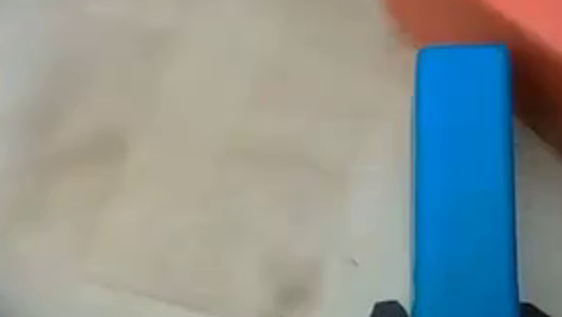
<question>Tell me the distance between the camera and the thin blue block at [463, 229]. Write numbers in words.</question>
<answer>Eighty-five millimetres.</answer>
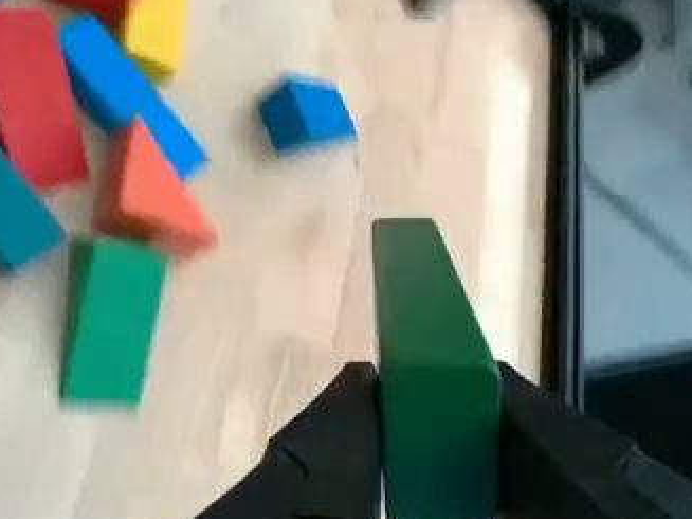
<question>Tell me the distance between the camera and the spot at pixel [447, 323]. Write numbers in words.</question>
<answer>One hundred millimetres.</answer>
